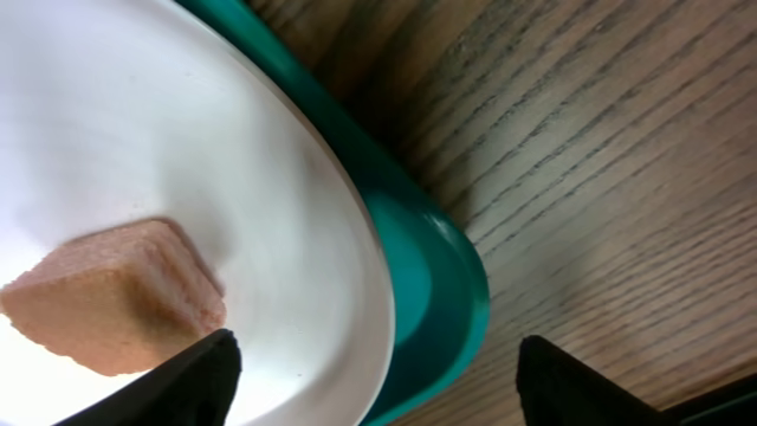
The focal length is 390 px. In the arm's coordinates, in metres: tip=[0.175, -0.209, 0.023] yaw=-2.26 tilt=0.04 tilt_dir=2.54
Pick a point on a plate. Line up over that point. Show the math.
Plate: pixel (154, 130)
Going straight down, the gripper lands at: (376, 319)
Gap right in the image ≈ -0.056 m
Gap up in the image ≈ 0.047 m
Image right, in the arm's axes = (cos(yaw), sin(yaw)) = (cos(-2.26), sin(-2.26)) = (-0.636, -0.772)
Image up, in the arm's axes = (-sin(yaw), cos(yaw)) = (0.772, -0.636)
Move = gap right × image right + gap up × image up = -0.056 × (-0.636, -0.772) + 0.047 × (0.772, -0.636) = (0.072, 0.013) m
Target = tip + move = (0.175, -0.209) + (0.072, 0.013) = (0.247, -0.196) m
Length of the move = √(0.072² + 0.013²) = 0.073 m
Already lined up (within 0.02 m)? 0.073 ≥ 0.02, so no
